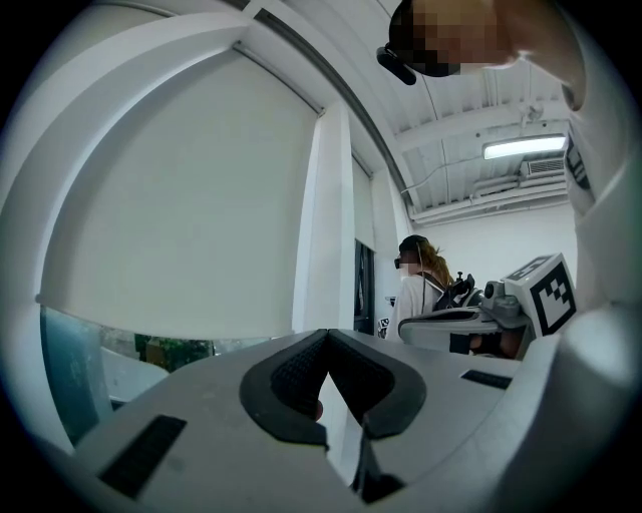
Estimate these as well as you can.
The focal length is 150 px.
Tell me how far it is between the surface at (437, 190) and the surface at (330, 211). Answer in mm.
2409 mm
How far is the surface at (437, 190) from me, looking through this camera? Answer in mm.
1939 mm
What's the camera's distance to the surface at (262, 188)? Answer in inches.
19 in
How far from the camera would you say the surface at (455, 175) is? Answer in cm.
156 cm
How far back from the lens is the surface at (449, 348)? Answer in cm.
10 cm
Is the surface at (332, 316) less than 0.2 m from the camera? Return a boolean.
false
